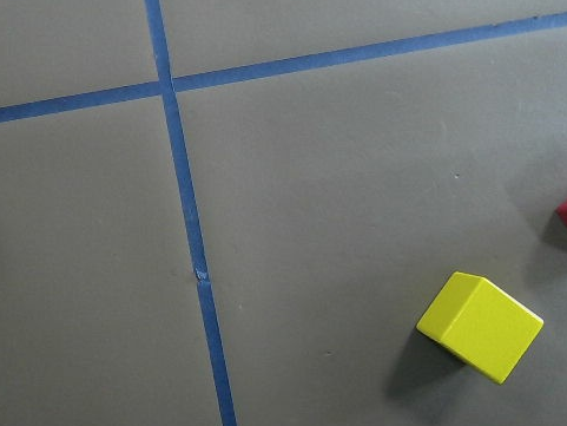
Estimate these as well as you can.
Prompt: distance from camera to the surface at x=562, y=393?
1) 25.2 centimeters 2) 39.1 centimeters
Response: 2

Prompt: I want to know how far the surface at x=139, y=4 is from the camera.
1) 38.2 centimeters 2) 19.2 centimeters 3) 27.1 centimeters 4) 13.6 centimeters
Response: 1

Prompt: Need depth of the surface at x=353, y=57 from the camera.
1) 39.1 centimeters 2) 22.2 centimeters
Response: 1

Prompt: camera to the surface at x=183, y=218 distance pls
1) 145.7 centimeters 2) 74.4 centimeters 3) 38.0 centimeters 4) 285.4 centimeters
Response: 3

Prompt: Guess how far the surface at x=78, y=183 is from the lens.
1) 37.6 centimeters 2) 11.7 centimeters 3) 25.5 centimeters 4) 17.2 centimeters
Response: 1

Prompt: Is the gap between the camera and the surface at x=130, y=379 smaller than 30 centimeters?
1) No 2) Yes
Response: 1

